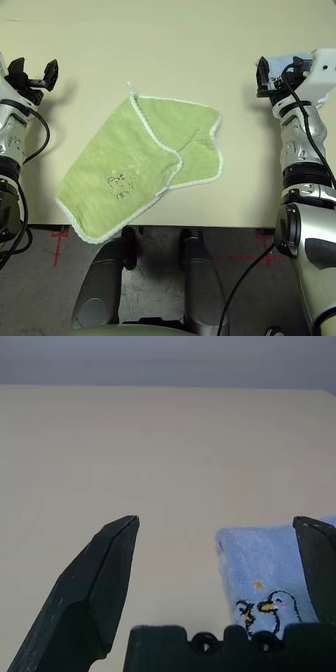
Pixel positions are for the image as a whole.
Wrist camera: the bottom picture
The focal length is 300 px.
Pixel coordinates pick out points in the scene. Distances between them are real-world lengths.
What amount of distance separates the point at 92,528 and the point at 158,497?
8.5 centimetres

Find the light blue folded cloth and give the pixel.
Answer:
(278, 568)

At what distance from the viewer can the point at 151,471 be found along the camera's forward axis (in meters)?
0.403

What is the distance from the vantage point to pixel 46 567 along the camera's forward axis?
0.808ft

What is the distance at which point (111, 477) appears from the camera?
1.262ft

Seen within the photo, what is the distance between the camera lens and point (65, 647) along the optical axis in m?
0.073

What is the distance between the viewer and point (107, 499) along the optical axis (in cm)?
33.7

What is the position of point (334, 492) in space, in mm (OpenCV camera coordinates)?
(201, -15, 349)

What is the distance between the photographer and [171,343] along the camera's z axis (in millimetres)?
724

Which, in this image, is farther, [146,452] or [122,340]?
[122,340]

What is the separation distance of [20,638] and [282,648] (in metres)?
0.183

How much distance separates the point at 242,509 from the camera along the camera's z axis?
1.042ft

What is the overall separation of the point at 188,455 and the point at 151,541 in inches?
8.23

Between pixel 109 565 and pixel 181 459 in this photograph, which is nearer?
pixel 109 565

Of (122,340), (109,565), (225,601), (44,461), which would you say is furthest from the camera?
(122,340)

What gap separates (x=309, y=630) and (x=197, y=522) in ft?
0.768

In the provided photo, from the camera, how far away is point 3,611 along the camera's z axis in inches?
8.25

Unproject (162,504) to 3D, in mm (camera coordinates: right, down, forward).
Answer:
(-6, 1, 327)
